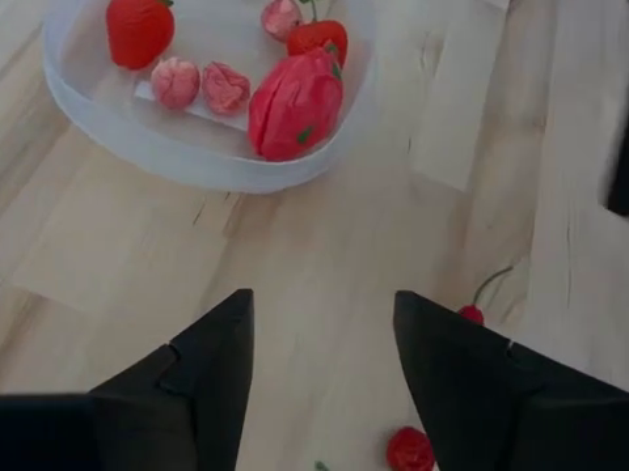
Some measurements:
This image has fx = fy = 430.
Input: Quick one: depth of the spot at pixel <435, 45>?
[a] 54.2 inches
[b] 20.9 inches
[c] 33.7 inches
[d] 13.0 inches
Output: d
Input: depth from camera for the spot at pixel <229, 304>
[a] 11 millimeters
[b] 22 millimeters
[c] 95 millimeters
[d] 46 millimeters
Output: c
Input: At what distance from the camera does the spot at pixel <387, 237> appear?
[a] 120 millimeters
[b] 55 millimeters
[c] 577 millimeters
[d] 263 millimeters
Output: d
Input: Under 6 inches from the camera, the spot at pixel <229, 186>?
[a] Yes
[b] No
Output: b
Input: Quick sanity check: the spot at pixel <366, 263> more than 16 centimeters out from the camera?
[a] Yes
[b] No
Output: a
